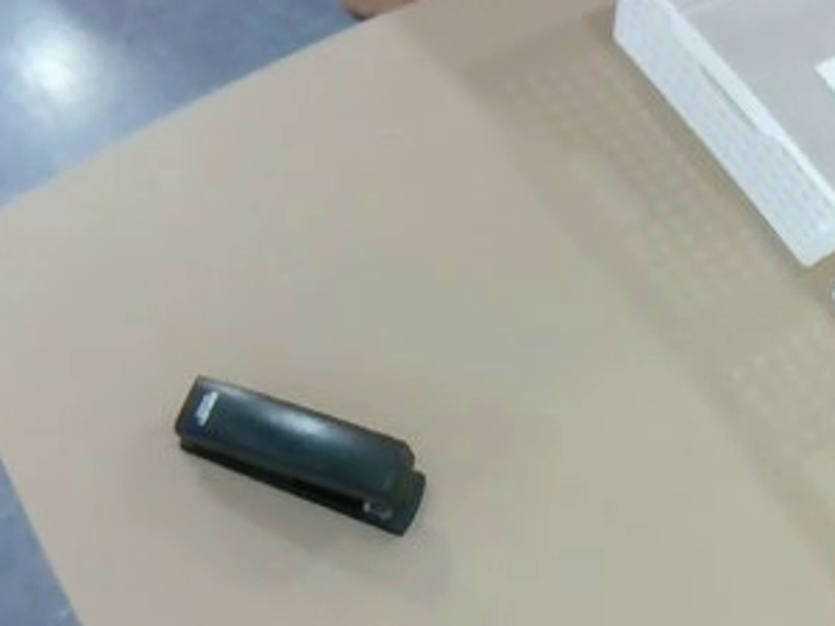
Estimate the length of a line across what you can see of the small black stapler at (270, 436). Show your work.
Actual span ~ 12.1 cm
Edge pixels: (184, 402), (422, 496)
Span in pixels = sqrt((422 - 184)**2 + (496 - 402)**2) = 256 px
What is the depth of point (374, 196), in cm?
53.9
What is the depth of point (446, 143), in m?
0.557
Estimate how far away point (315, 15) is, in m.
1.668
